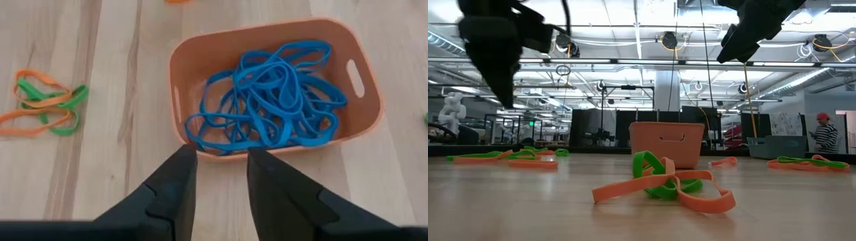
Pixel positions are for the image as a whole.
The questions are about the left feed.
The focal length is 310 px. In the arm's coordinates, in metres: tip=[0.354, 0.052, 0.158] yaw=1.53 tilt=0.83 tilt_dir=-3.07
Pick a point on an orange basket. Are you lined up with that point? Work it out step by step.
Orange basket: at (366, 112)
Going straight down, the gripper lands at: (231, 214)
Gap right in the image ~ 0.106 m
Gap up in the image ~ 0.068 m
Image right, in the arm's axes = (cos(yaw), sin(yaw)) = (cos(1.53), sin(1.53)) = (0.041, 0.999)
Image up, in the arm's axes = (-sin(yaw), cos(yaw)) = (-0.999, 0.041)
Move = gap right * image right + gap up * image up = 0.106 * (0.041, 0.999) + 0.068 * (-0.999, 0.041) = (-0.064, 0.109) m
New position = tip + move = (0.354, 0.052) + (-0.064, 0.109) = (0.290, 0.161) m
Length of the move = sqrt((-0.064)**2 + 0.109**2) = 0.126 m
Lined up (within 0.02 m)? 0.126 >= 0.02, so no
